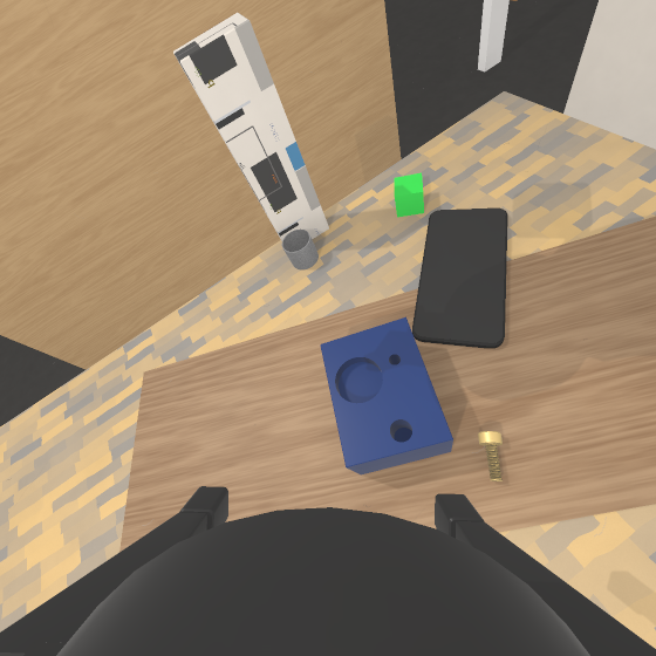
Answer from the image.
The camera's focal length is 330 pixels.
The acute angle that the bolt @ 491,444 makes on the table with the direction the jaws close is 87°.
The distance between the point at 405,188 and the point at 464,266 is 11 cm.
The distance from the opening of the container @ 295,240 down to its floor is 3 cm.
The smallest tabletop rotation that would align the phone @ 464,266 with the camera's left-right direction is 76°.
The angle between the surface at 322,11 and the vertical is 0°.
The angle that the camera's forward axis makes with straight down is 33°.
